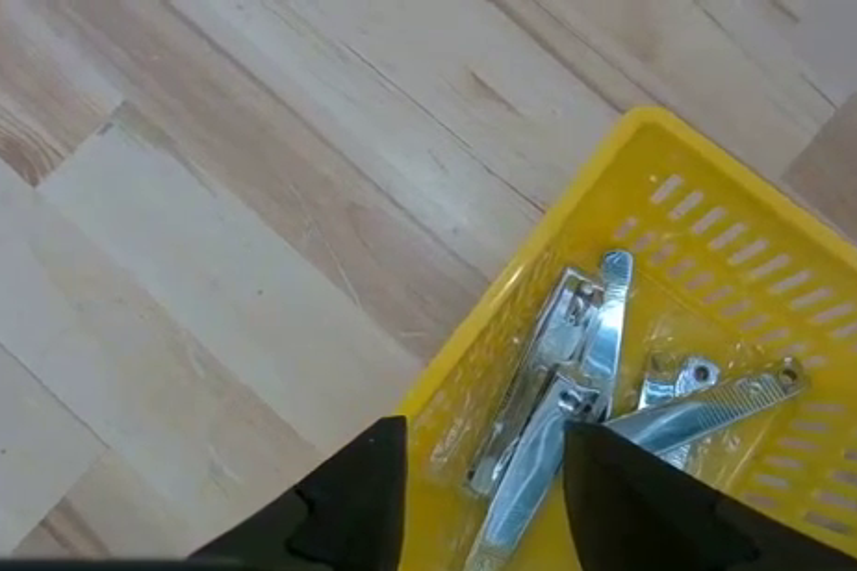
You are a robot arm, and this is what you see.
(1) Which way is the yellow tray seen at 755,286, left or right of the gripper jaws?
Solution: Right
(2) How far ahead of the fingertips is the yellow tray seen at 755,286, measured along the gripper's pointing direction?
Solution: Around 0.069 m
